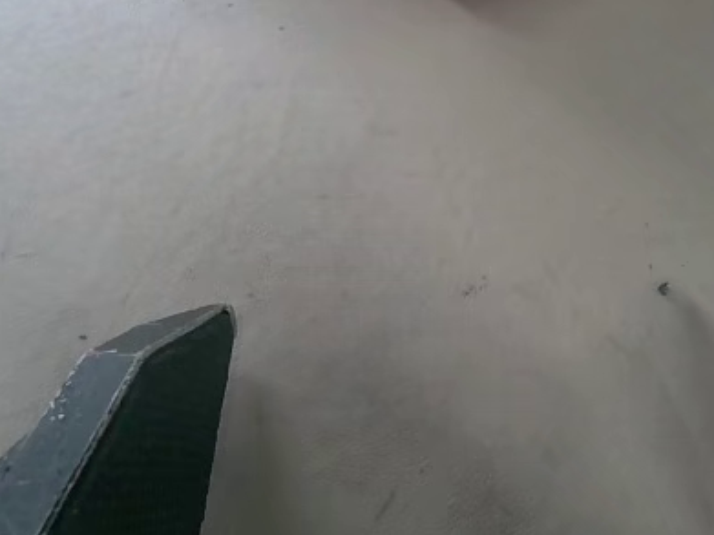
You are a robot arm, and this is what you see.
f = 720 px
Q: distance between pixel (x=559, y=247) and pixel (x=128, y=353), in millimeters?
Just about 71 millimeters.

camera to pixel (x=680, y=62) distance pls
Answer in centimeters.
14.4 centimeters or so.

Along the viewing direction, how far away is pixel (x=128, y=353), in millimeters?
It's 78 millimeters away.

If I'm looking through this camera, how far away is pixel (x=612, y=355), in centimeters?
Estimated at 10.7 centimeters.

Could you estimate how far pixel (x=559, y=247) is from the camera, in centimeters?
The camera is 11.8 centimeters from pixel (x=559, y=247).

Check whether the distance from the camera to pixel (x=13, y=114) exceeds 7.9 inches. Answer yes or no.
No.

